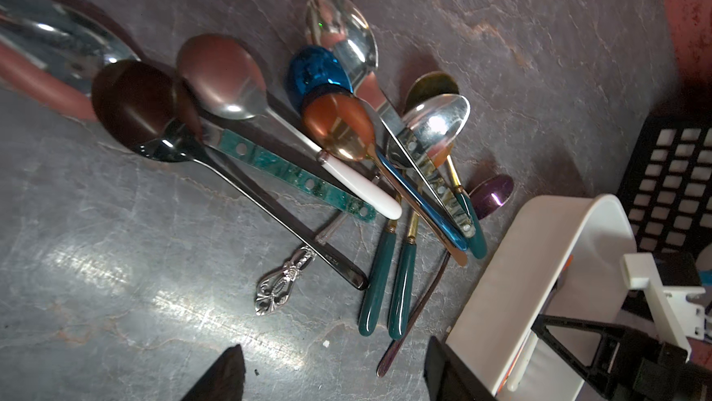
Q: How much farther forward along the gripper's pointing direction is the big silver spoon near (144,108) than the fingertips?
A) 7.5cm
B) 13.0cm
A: A)
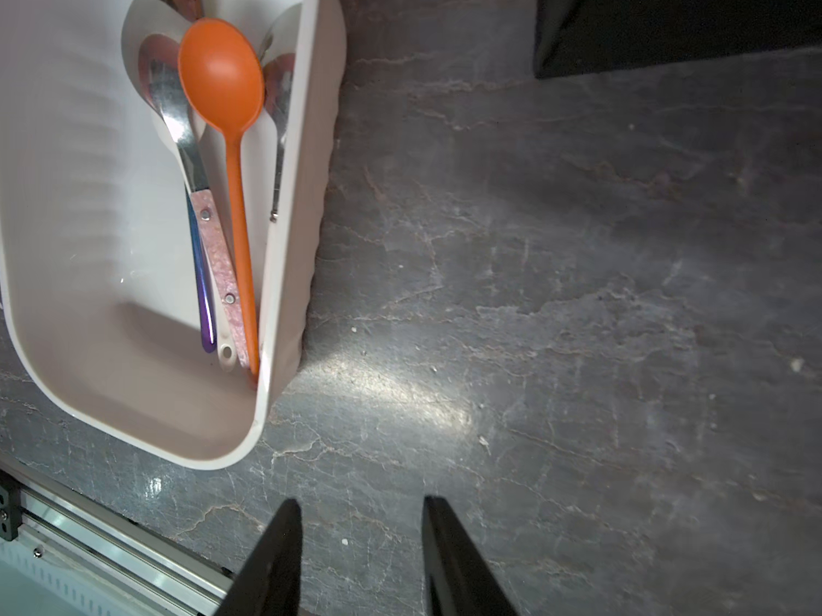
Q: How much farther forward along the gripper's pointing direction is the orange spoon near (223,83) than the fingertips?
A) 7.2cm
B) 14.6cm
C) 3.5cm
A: B)
